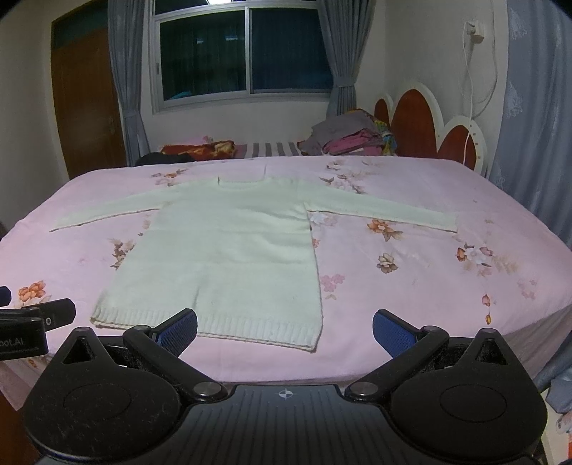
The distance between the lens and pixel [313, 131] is 6.6 ft.
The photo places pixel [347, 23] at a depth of 5.1 ft.
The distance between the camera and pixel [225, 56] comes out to 5.9 ft.
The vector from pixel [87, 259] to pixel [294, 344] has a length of 1.4 ft.
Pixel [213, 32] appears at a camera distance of 5.4 ft.
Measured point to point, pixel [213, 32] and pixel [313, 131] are 4.2 ft apart.
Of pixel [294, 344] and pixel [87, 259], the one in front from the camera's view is pixel [294, 344].
